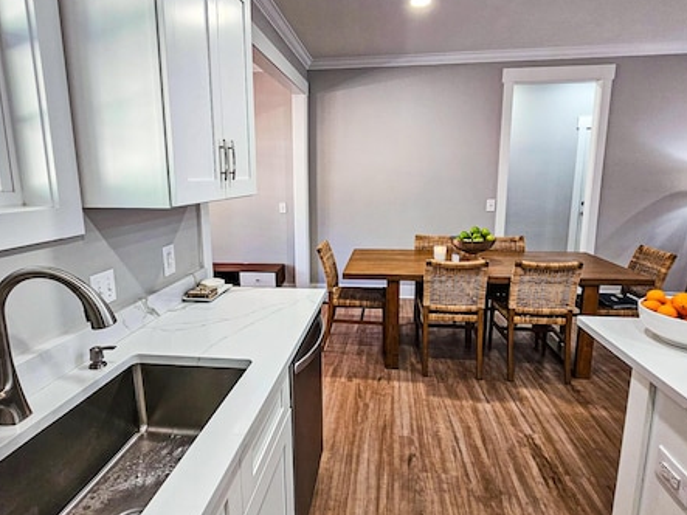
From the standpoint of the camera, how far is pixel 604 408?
258 cm

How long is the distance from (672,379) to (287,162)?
397 centimetres

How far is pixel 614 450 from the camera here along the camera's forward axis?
2198 millimetres

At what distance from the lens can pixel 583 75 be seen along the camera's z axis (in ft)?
13.2

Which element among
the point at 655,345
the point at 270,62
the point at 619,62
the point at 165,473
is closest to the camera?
the point at 165,473

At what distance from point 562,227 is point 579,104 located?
5.05 feet

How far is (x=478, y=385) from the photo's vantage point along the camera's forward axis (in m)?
2.86

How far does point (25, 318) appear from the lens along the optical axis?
40.2 inches

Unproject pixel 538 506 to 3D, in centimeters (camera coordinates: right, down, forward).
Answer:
(84, 108, 183)

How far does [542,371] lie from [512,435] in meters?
0.92

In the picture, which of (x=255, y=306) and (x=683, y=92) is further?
(x=683, y=92)

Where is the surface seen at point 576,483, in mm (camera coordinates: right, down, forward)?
(1080, 1048, 1965)

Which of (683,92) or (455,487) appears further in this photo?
(683,92)

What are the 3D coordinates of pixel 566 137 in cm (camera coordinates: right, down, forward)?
(283, -154, 527)

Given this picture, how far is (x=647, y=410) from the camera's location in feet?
4.00

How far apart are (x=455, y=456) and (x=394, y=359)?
1004 mm

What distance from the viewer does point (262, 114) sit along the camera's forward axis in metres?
4.45

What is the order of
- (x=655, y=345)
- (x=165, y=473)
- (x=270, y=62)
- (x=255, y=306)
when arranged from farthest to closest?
(x=270, y=62) > (x=255, y=306) > (x=655, y=345) > (x=165, y=473)

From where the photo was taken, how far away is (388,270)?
116 inches

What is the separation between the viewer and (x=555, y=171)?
5.34 meters

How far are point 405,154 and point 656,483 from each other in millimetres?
3698

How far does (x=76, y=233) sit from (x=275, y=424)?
78cm

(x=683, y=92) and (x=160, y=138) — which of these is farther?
(x=683, y=92)
